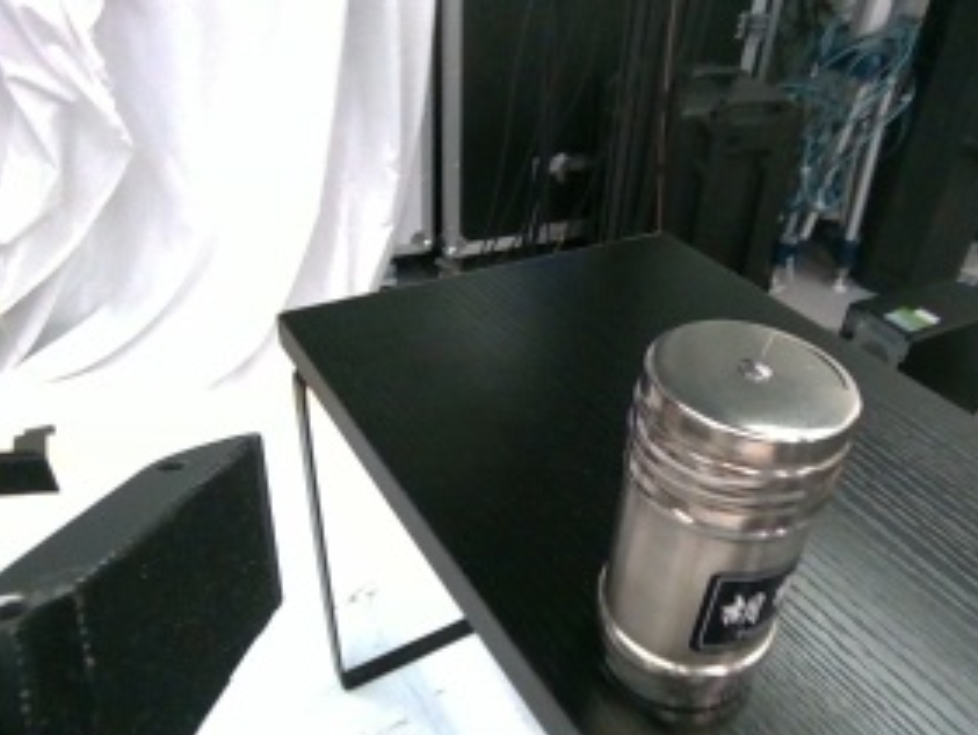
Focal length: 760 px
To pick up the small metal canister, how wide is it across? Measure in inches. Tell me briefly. Something like 1.4 inches.
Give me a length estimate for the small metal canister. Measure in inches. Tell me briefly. I'd say 3.3 inches.
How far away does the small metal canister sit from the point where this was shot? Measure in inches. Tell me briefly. 5.1 inches, roughly.
